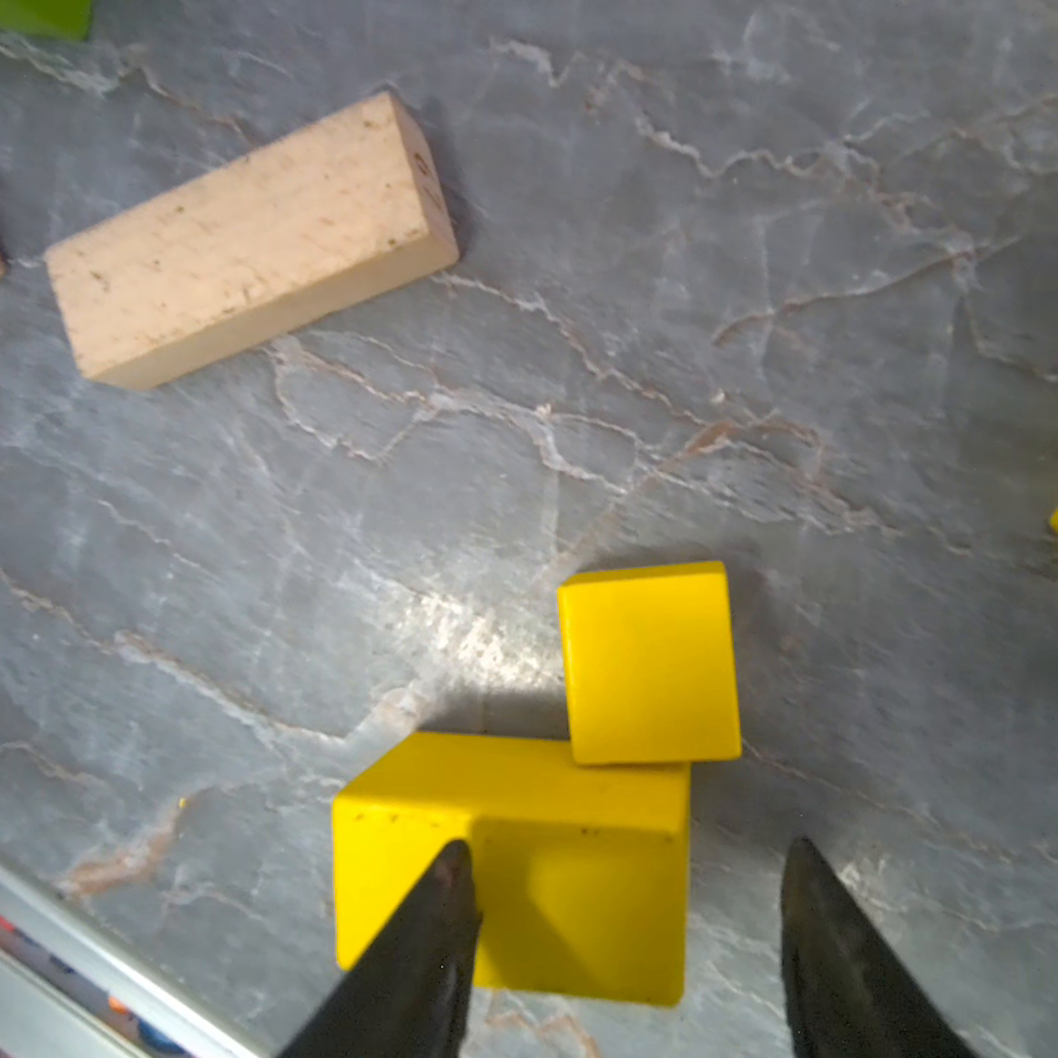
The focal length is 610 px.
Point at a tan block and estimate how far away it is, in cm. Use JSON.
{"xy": [310, 225], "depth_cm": 10.9}
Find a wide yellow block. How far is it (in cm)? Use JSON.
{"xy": [577, 836], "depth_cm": 9.2}
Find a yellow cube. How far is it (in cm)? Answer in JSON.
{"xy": [650, 676], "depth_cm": 10.4}
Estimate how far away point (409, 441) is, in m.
0.124
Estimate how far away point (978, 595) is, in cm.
11.1
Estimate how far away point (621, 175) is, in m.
0.115
